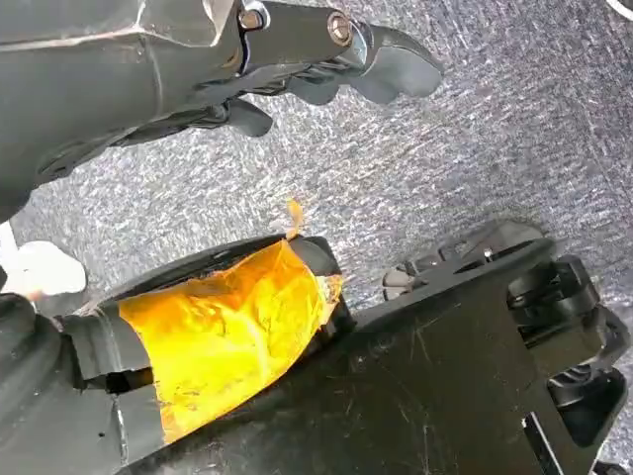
How far is the surface at x=569, y=162 from me, looking through this camera? Tell me briefly. -> The depth is 19.7 in.
How much more remote from the camera is the surface at x=260, y=146 than the surface at x=527, y=124? Tell me briefly. -> Something like 7.7 in.
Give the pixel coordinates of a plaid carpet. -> I can't answer that: there isn't a plaid carpet in the photo.
What's the distance from my viewpoint to the grey carpet at pixel x=524, y=130? Tell me briefly. -> About 20.4 in from the camera.
